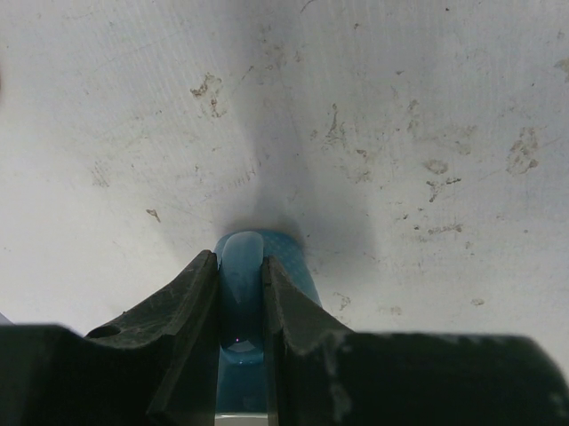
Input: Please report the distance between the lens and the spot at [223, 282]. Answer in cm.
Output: 13.0 centimetres
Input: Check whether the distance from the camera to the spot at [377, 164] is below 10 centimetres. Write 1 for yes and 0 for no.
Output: 0
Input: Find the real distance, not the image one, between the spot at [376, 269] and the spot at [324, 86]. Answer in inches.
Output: 4.5 inches
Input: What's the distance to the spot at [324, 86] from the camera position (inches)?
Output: 6.2 inches
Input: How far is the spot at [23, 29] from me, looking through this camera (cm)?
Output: 16.5 centimetres
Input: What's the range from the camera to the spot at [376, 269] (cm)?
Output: 22.6 centimetres
